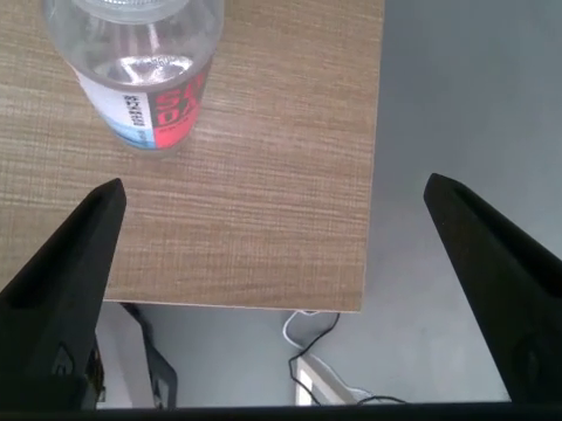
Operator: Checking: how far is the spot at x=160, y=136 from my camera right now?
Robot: around 18.7 cm
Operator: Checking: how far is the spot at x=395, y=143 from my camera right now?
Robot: around 120.3 cm
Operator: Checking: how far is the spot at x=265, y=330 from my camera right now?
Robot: around 108.5 cm
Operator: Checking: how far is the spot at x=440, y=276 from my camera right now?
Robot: around 124.9 cm
